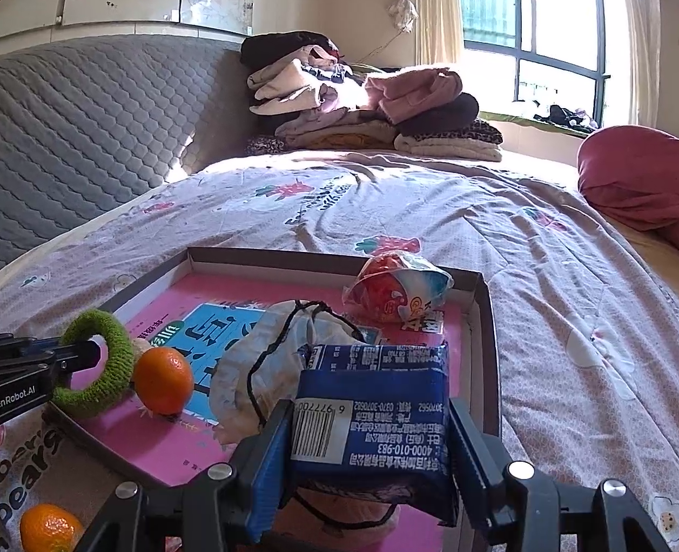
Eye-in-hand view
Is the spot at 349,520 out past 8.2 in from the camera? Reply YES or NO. NO
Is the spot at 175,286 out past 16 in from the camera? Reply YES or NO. NO
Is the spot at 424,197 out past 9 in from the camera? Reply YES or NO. YES
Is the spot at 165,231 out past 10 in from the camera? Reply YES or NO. YES
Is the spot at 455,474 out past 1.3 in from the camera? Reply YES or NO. YES
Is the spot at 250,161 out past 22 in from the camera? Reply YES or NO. YES
